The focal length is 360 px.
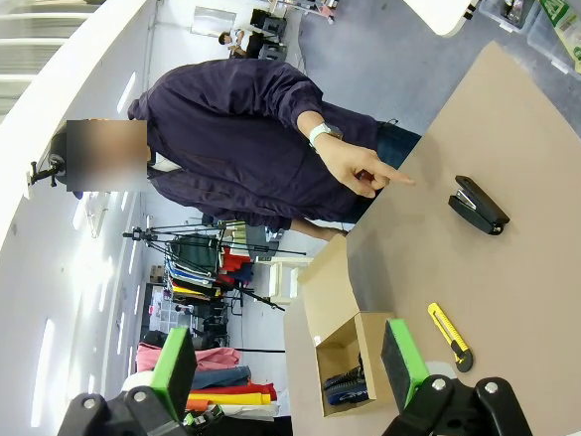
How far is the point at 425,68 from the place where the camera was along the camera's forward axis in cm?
198.9

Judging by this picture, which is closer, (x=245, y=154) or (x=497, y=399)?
(x=497, y=399)

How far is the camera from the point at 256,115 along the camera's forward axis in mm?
833

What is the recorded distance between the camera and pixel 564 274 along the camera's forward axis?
363 mm

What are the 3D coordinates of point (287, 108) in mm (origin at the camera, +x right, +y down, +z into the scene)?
(-5, -226, 721)

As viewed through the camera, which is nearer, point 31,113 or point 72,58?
point 31,113

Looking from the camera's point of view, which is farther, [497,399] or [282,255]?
[282,255]

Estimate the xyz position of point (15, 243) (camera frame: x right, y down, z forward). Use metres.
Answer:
(-2.206, 0.191, 2.287)

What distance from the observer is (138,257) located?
17.899ft

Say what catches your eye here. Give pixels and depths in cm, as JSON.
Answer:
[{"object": "stapler", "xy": [480, 206], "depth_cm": 49.7}]

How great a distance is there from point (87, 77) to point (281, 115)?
294.4cm

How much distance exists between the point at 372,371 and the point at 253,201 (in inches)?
21.22

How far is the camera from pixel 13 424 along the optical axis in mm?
1984

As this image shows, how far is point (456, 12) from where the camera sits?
0.594 m

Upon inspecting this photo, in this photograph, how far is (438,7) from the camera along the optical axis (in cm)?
65.2

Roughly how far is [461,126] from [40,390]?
3813 millimetres

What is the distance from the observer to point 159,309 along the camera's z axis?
5.864 meters

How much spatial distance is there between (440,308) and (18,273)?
3.088m
